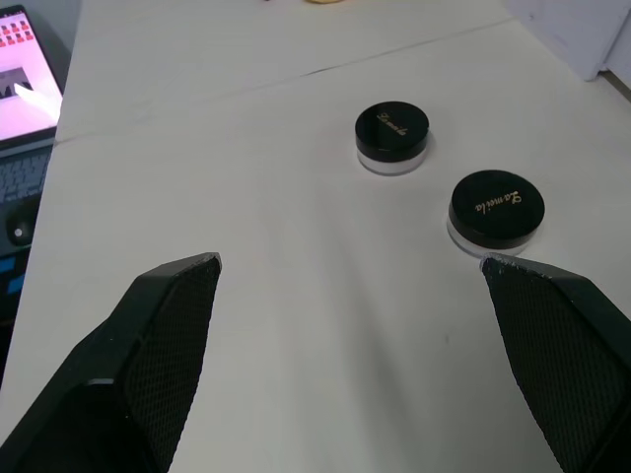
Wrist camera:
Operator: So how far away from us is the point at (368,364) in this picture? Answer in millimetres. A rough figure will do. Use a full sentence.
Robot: The image puts the point at (368,364) at a depth of 215 mm.
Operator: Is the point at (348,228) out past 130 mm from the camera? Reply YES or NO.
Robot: YES
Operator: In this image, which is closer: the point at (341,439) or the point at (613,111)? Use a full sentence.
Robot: Of the point at (341,439) and the point at (613,111), the camera is closer to the point at (341,439).
